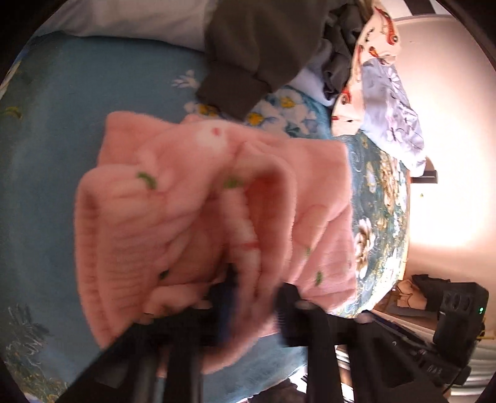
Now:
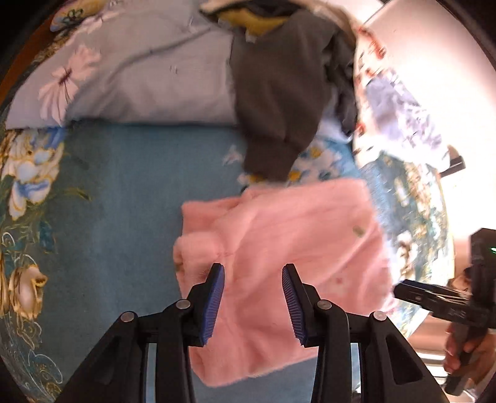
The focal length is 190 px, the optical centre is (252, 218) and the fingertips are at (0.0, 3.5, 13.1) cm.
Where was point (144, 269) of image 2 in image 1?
[50, 206]
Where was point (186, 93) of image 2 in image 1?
[156, 6]
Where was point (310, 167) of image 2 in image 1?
[276, 116]
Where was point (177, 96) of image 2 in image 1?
[145, 8]
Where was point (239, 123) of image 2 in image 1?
[207, 49]
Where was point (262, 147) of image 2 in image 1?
[224, 75]
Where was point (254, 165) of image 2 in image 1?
[209, 93]
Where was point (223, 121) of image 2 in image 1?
[189, 43]
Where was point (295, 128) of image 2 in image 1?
[270, 65]
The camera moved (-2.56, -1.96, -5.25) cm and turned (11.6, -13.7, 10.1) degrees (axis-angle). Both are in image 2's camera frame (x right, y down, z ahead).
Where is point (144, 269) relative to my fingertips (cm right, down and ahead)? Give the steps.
Same point in image 1: (50, 206)
Lens distortion: too large to triangulate
Estimated depth ≈ 19.0 cm
Right of the camera ≈ -12.6 cm
Down from the camera ≈ 6.0 cm
From the fingertips = (right, down, depth) − fingertips = (-12.6, 6.0, 19.0) − (0.0, 3.5, 13.1) = (-12.6, 2.5, 5.9) cm
Is that point where the fingertips would close? no
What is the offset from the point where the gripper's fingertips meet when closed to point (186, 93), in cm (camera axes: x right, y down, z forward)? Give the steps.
Same point in image 1: (156, 6)
Lens distortion: too large to triangulate
Estimated depth ≈ 21.0 cm
Right of the camera ≈ -9.1 cm
Down from the camera ≈ -17.2 cm
From the fingertips = (right, down, depth) − fingertips = (-9.1, -17.2, 21.0) − (0.0, 3.5, 13.1) = (-9.1, -20.7, 7.9) cm
Is that point where the fingertips would close? no
